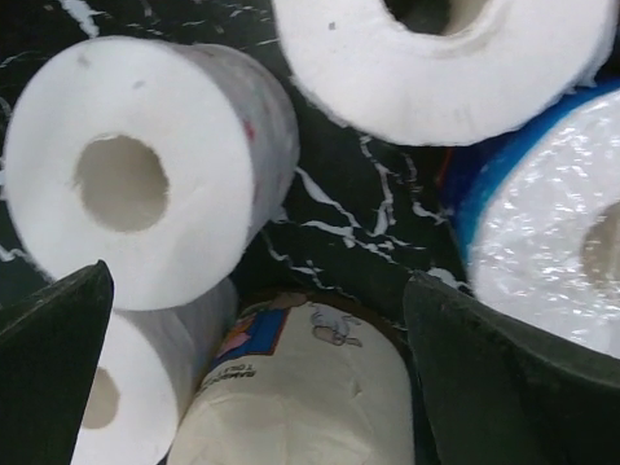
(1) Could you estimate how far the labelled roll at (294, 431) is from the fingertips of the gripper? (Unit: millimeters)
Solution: approx. 93 mm
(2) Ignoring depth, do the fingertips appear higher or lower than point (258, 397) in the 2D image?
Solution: higher
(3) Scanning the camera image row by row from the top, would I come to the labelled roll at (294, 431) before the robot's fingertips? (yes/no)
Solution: no
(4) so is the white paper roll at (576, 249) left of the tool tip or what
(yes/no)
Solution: no
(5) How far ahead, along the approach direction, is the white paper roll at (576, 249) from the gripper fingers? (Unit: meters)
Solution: approx. 0.018 m
